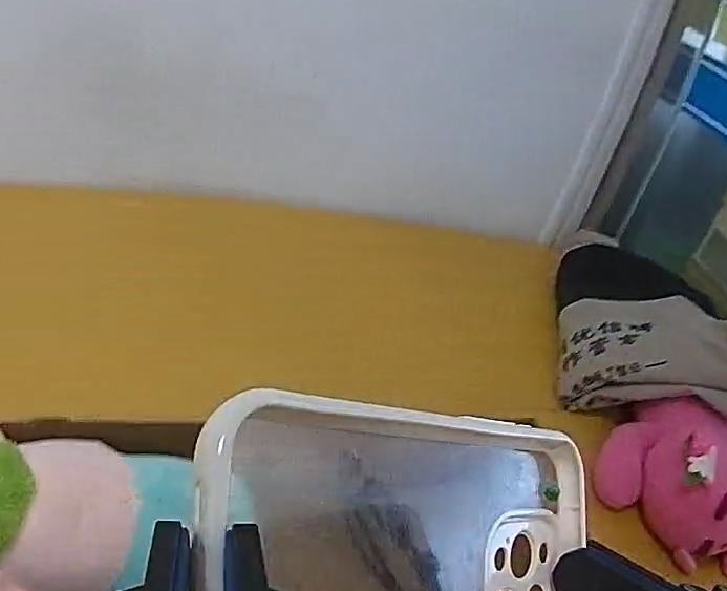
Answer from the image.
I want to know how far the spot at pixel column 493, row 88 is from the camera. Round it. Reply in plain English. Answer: Roughly 36 inches.
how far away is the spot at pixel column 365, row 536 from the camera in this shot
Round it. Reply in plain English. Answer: Approximately 7 inches.
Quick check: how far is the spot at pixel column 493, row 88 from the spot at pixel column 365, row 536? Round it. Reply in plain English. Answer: Around 33 inches, point to point.
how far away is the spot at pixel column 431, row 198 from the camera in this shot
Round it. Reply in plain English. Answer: About 39 inches.
